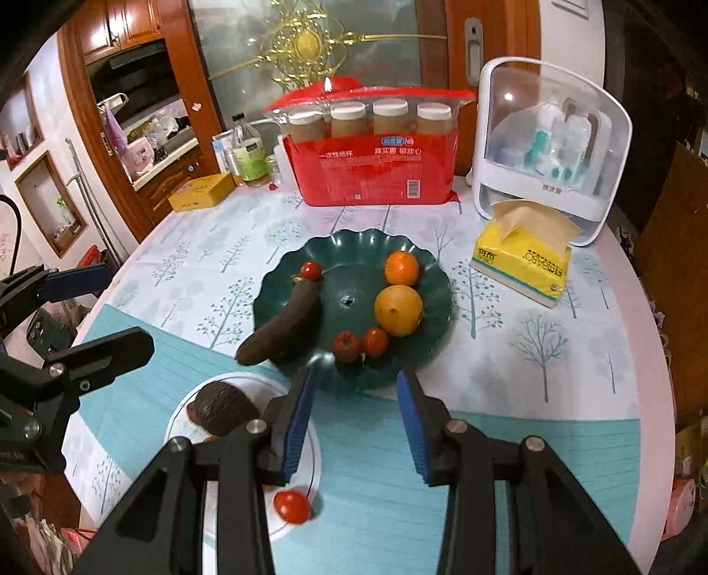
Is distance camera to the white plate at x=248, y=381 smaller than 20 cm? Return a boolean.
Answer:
False
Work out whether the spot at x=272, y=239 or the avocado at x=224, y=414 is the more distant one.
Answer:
spot at x=272, y=239
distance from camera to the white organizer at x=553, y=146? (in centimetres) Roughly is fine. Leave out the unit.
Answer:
30
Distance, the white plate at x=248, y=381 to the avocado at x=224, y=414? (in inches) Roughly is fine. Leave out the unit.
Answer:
3
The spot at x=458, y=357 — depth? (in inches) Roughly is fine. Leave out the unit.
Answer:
11
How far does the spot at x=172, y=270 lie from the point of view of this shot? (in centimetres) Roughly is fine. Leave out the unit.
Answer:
44
